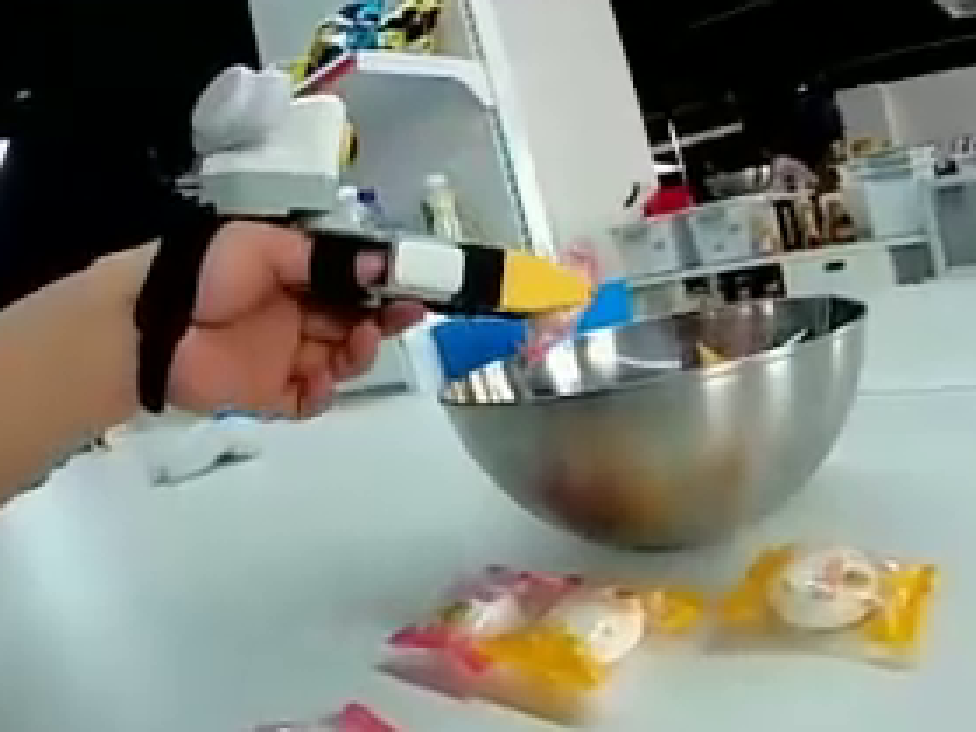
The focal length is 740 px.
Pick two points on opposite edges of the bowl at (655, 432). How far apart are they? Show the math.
Physical size ≈ 15.0 cm
Edge pixels: (482, 467), (850, 399)
Apparent size = √((850 − 482)² + (467 − 399)²) = 374 px
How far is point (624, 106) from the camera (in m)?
3.441
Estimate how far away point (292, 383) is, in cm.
35.3
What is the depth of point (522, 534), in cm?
39.3
